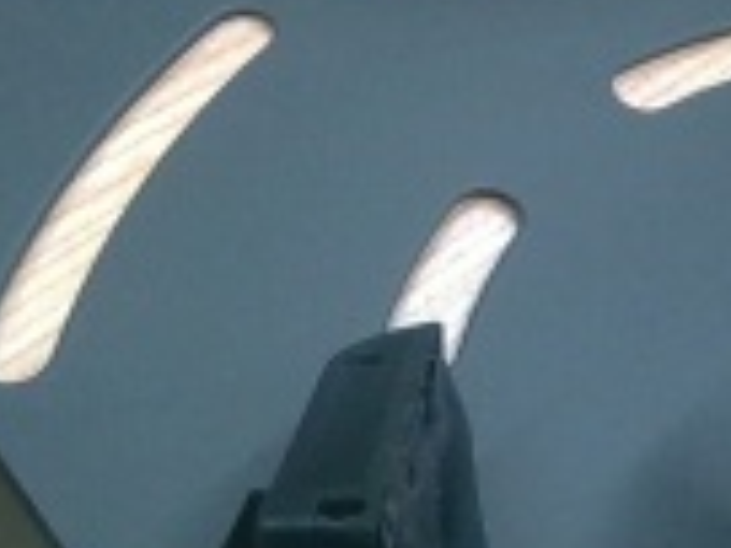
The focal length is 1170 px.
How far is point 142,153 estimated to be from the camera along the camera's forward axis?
137 mm

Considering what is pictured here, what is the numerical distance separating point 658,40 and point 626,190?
0.026 meters

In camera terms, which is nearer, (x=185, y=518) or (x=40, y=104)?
(x=185, y=518)

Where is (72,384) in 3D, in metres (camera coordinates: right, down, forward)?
(-0.027, 0.011, 0.113)

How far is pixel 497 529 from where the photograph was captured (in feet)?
0.342

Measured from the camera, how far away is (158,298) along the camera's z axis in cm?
11.8

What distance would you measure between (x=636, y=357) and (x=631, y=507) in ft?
0.052

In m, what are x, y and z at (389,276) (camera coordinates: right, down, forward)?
(0.003, 0.000, 0.119)

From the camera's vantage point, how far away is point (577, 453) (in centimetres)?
10.5

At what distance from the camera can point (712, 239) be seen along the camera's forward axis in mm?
120

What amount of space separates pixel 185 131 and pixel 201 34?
0.051 feet

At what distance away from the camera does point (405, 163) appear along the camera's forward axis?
12.9cm

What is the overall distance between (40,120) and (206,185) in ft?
0.081

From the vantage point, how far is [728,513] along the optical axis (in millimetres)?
100

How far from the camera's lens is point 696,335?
0.112 metres

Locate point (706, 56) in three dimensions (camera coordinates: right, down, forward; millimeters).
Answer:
(41, -26, 139)

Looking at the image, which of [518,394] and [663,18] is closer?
[518,394]

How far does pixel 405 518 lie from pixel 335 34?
0.276ft

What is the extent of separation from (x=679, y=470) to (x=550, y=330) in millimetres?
19

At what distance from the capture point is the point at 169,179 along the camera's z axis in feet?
0.430

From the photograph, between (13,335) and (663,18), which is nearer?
(13,335)
